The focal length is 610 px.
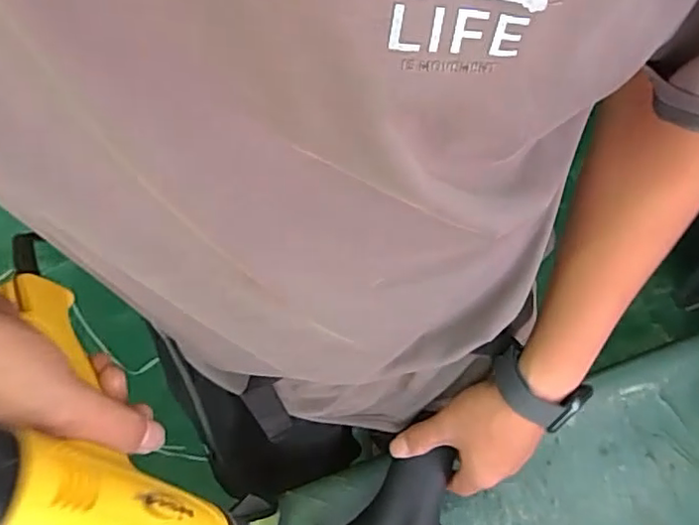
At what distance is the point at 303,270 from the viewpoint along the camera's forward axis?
311 millimetres

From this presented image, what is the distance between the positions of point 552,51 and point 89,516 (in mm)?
274

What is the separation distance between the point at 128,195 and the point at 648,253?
0.32 m

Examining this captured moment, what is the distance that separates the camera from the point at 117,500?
304 mm

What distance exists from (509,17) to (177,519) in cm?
28.8

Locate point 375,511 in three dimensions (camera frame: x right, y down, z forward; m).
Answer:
(0.025, 0.224, 0.541)

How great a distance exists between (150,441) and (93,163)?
17.6cm

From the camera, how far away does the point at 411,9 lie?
177 mm

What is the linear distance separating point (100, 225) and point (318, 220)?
0.09 m

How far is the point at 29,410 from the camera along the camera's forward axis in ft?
1.04

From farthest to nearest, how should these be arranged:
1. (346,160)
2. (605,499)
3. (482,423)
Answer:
(605,499) > (482,423) > (346,160)

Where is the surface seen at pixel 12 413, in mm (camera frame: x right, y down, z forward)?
(-155, 72, 314)

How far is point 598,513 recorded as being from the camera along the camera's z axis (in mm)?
596

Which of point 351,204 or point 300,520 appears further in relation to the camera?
point 300,520

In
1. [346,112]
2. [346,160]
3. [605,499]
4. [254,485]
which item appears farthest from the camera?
[254,485]

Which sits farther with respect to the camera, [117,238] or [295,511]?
[295,511]

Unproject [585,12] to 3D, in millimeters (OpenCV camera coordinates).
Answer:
(77, -81, 193)

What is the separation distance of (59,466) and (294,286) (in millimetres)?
129

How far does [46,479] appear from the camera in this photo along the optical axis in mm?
277

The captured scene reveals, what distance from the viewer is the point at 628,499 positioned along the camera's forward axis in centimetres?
59.6

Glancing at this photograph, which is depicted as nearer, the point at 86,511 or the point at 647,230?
the point at 86,511

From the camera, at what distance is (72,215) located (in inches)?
11.15

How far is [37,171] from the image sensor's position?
0.861 ft
